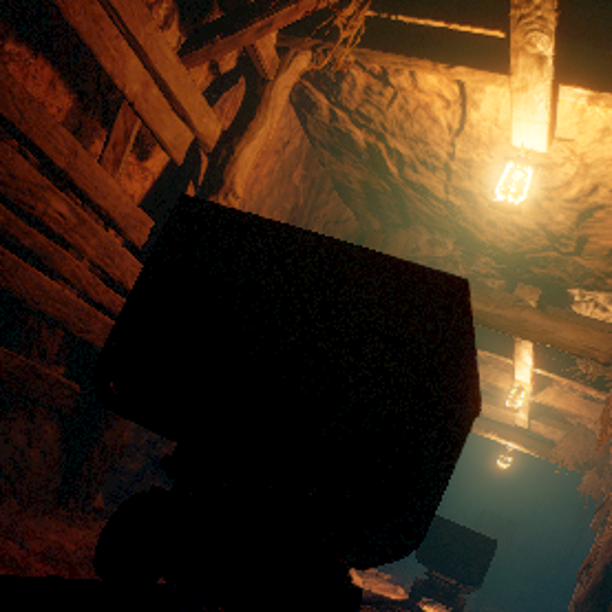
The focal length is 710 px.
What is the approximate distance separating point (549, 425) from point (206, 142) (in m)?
10.2

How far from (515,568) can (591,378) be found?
12.0m

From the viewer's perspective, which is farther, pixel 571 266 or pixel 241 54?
pixel 571 266

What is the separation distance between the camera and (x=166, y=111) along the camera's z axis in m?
5.17

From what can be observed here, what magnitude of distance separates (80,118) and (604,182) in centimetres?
430

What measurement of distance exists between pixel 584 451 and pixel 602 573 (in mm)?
3832

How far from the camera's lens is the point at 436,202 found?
7.79 meters

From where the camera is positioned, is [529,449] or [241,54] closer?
[241,54]

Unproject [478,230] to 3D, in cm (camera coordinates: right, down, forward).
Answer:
(184, -76, 782)

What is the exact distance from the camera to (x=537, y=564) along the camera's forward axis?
20.7m

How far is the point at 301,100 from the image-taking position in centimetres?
741

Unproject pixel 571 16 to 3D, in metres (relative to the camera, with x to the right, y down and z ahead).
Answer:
(1.63, -1.74, 4.68)

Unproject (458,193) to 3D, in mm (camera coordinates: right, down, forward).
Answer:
(1527, -1086, 7379)

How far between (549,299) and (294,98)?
4.20m

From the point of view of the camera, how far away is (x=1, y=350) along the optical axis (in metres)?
4.36

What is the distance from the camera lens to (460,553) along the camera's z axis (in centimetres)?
1013

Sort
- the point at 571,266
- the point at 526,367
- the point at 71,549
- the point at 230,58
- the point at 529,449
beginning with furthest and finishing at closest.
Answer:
the point at 529,449, the point at 526,367, the point at 571,266, the point at 230,58, the point at 71,549

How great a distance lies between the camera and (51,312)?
4693mm

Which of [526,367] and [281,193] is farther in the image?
[526,367]

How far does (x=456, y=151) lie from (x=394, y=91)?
31.1 inches

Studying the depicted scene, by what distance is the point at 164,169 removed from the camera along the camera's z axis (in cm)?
574

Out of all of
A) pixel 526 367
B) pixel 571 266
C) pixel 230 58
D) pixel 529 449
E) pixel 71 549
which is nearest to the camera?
pixel 71 549

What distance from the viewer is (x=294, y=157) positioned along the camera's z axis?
26.6 ft
